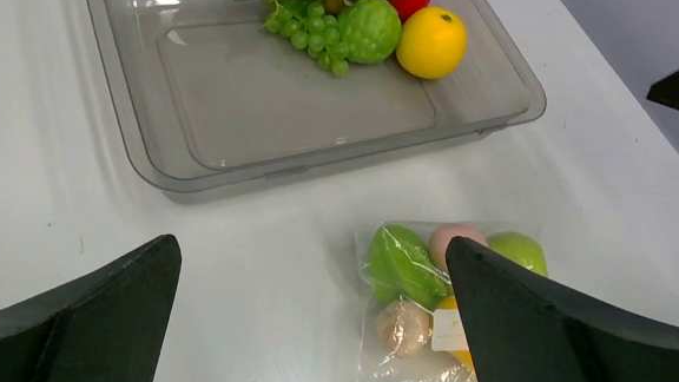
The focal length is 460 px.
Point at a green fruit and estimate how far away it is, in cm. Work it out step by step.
Location: (515, 247)
Opposite edges: (493, 235), (544, 261)
Apparent size = √((544 - 493)² + (261 - 235)²) = 57 px
Real size ≈ 5.0 cm
Depth = focal length × real size / apparent size = 460 × 5.0 / 57 = 40.4 cm
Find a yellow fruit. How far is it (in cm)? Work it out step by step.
Location: (432, 46)
Opposite edges: (421, 76), (444, 9)
Apparent size = √((444 - 421)² + (76 - 9)²) = 71 px
Real size ≈ 7.8 cm
Depth = focal length × real size / apparent size = 460 × 7.8 / 71 = 50.5 cm
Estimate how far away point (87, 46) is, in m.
0.459
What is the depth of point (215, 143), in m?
0.451
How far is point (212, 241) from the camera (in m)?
0.406
